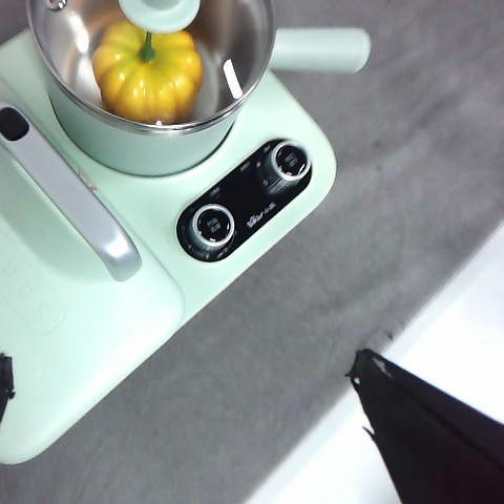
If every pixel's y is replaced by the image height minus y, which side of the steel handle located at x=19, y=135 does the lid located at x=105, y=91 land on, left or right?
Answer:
Right
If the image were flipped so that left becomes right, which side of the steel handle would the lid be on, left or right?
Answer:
Left
